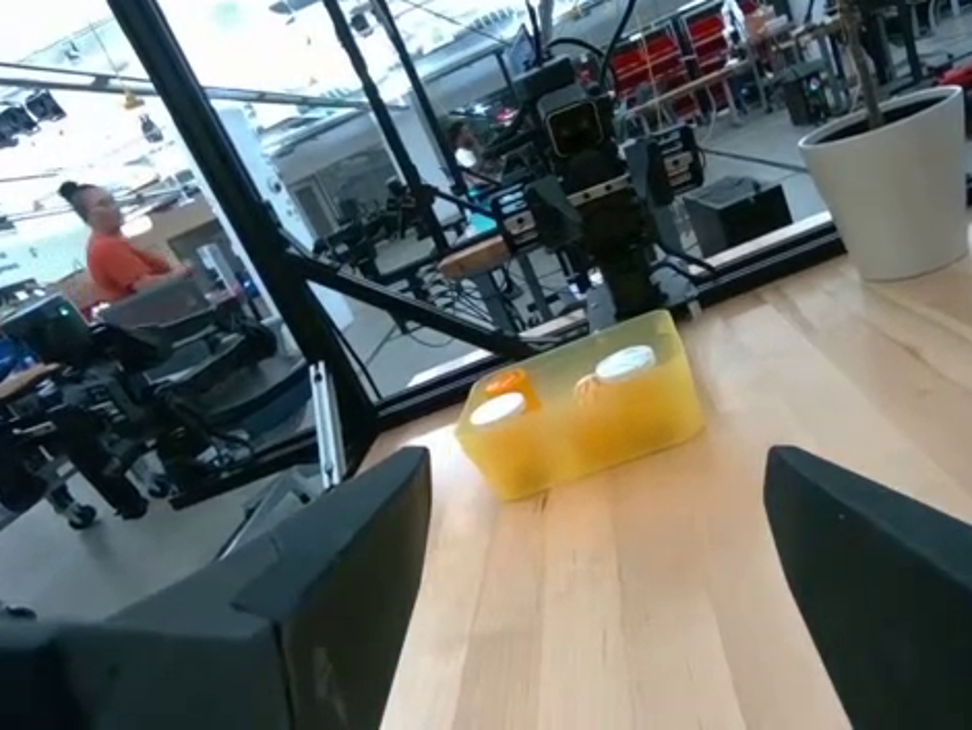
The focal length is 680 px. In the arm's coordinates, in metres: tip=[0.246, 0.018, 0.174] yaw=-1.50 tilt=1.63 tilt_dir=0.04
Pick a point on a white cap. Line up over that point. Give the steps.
White cap: at (629, 360)
Where the gripper would land: below the picture
Error right in the picture ≈ 0.007 m
Error up in the picture ≈ 0.387 m
Picture right, in the arm's axes = (cos(yaw), sin(yaw)) = (cos(-1.50), sin(-1.50)) = (0.071, -0.997)
Picture up, in the arm's axes = (-sin(yaw), cos(yaw)) = (0.997, 0.071)
Move = error right × picture right + error up × picture up = 0.007 × (0.071, -0.997) + 0.387 × (0.997, 0.071) = (0.386, 0.020) m
Target = tip + move = (0.246, 0.018) + (0.386, 0.020) = (0.632, 0.038) m
Distance to move = √(0.386² + 0.020²) = 0.387 m
Lined up before moving (within 0.02 m)? 0.387 ≥ 0.02, so no
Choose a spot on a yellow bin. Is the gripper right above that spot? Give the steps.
Yellow bin: at (606, 408)
Where the gripper would land: below the picture
Error right in the picture ≈ -0.020 m
Error up in the picture ≈ 0.361 m
Picture right, in the arm's axes = (cos(yaw), sin(yaw)) = (cos(-1.50), sin(-1.50)) = (0.071, -0.997)
Picture up, in the arm's axes = (-sin(yaw), cos(yaw)) = (0.997, 0.071)
Move = error right × picture right + error up × picture up = -0.020 × (0.071, -0.997) + 0.361 × (0.997, 0.071) = (0.358, 0.046) m
Target = tip + move = (0.246, 0.018) + (0.358, 0.046) = (0.604, 0.064) m
Distance to move = √(0.358² + 0.046²) = 0.361 m
Lined up (within 0.02 m)? 0.361 ≥ 0.02, so no
